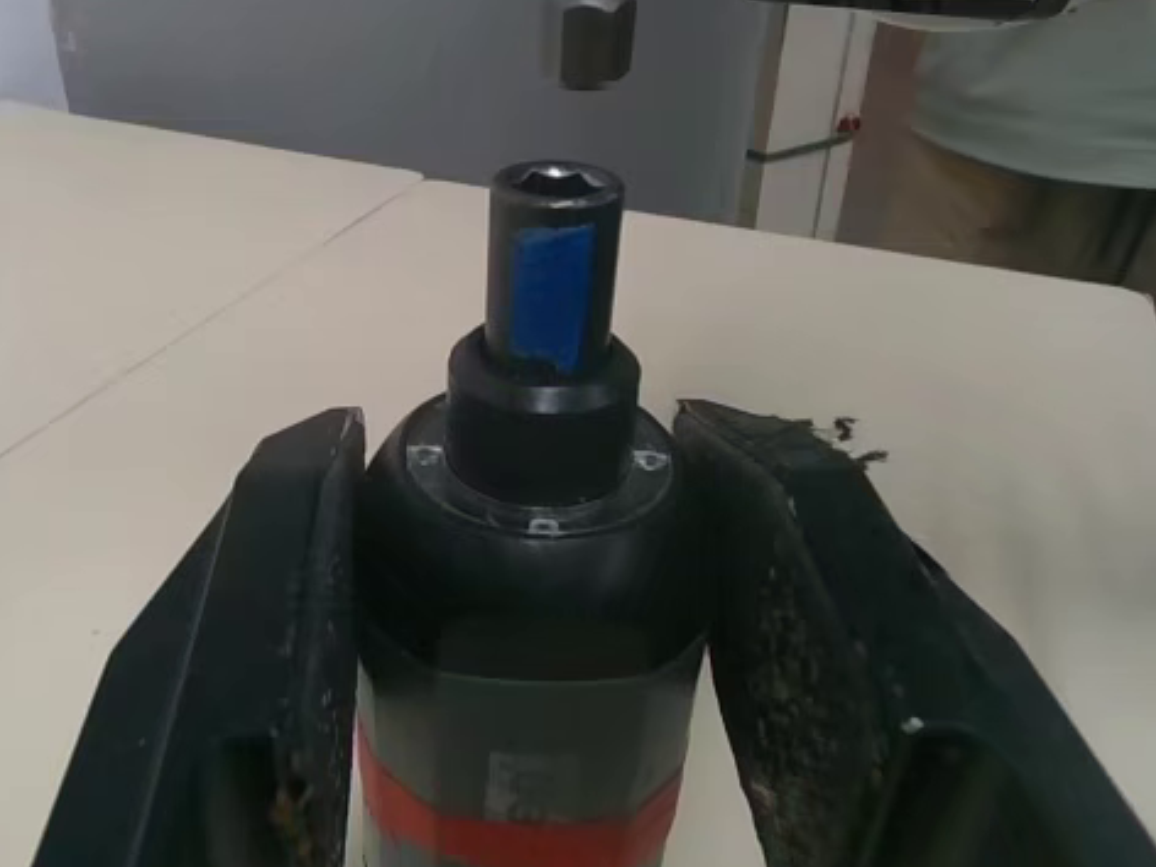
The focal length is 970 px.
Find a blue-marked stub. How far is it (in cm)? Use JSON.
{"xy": [552, 258], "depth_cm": 7.4}
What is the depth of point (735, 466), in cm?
7.8
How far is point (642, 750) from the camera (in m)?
0.08
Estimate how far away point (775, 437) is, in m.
0.08
